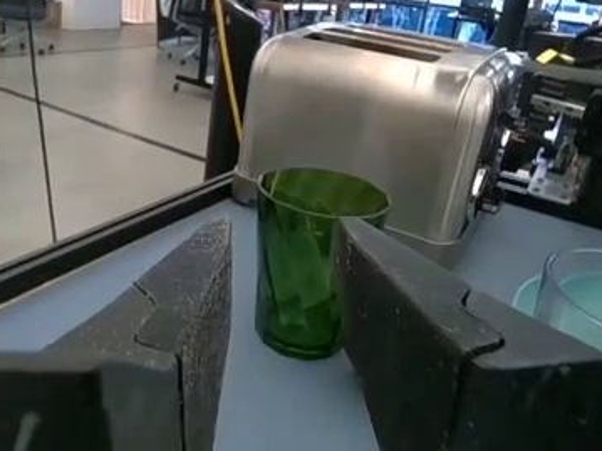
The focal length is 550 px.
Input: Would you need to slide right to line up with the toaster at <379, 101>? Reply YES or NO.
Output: YES.
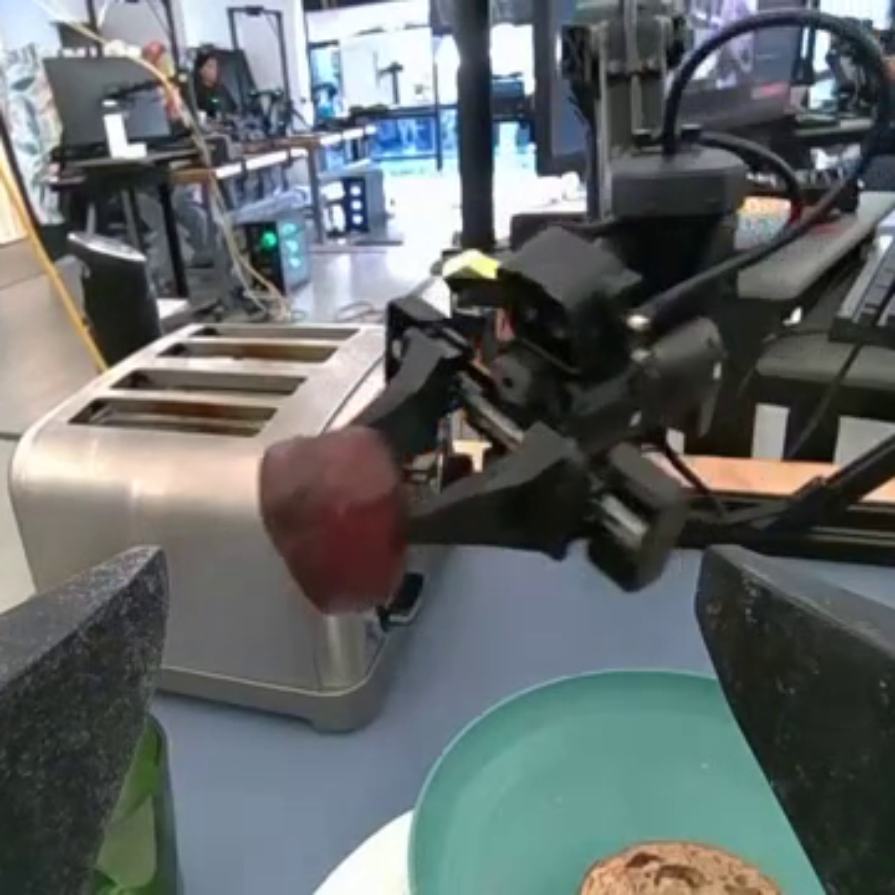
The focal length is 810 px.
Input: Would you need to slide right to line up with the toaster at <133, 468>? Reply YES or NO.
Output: NO.
